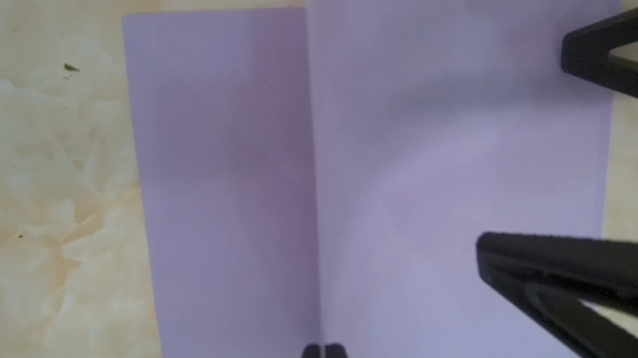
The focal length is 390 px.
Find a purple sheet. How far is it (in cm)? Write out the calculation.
Pixel: (449, 122)
Edges: (144, 203), (601, 225)
Span in pixels = sqrt((601 - 144)**2 + (225 - 203)**2) = 458 px
Physical span ~ 19.7 cm
Depth = focal length * physical span / span in pixels = 390 * 19.7 / 458 = 16.8 cm
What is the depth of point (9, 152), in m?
0.16
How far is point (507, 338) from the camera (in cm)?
17.8
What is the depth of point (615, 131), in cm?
16.3
